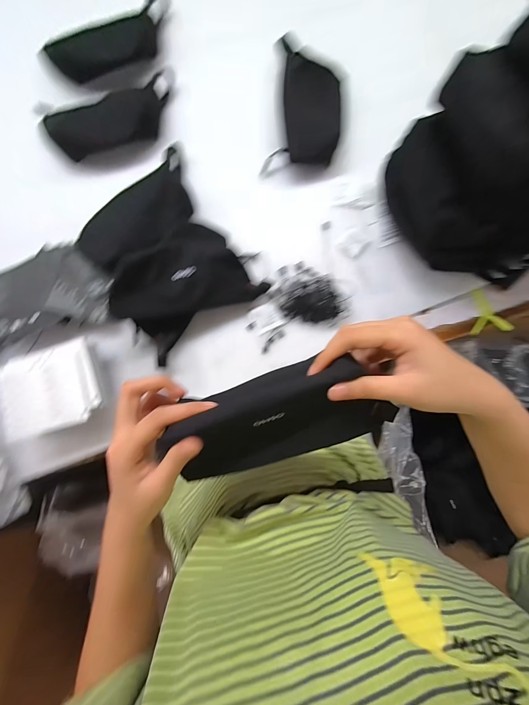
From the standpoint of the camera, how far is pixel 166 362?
0.417 m

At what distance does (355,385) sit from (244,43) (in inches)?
24.01

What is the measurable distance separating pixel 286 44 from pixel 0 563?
5.109 feet

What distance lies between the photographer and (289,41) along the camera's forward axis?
0.448 metres

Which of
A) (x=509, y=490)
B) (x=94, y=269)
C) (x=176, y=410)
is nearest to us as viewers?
(x=176, y=410)

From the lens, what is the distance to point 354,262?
0.440 m

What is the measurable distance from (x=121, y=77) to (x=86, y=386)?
54.0 cm

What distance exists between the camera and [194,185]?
0.448 metres

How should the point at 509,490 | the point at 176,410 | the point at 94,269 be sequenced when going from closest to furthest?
the point at 176,410
the point at 509,490
the point at 94,269

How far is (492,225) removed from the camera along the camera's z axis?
33.9 cm

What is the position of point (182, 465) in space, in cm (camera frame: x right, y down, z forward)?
(-6.7, 9.2, 22.7)

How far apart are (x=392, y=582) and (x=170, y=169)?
575 mm

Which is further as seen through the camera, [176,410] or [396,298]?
[396,298]

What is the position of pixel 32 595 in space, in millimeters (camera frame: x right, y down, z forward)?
(-799, 835, 962)

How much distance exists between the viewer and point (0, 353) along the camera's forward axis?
410 millimetres

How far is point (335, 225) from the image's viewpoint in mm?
447

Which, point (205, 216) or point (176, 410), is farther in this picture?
point (205, 216)

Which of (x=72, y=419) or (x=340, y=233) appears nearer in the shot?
(x=72, y=419)

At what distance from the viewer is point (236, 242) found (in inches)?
17.10

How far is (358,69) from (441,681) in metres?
0.694

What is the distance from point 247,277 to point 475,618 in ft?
1.301

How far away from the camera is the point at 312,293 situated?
1.414 ft

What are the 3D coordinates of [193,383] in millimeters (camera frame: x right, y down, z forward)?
(-110, 47, 432)
